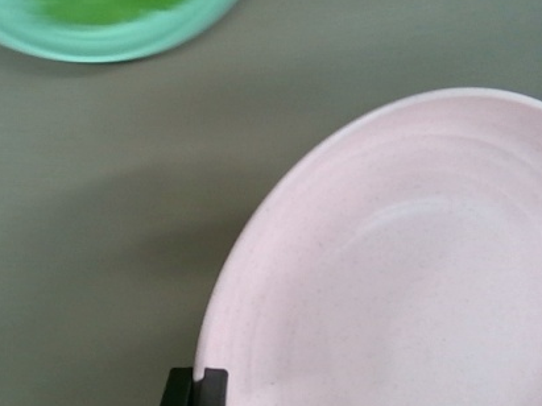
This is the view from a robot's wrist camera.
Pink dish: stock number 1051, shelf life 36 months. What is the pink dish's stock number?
The pink dish's stock number is 1051.
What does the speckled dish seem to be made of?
Plastic, possibly with plant fibre
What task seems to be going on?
The gripper seems to be grasping or releasing a dish by its rim.
What's the depth to the pink plate @ (435, 314) in meters?
0.190m
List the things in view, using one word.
Dishes
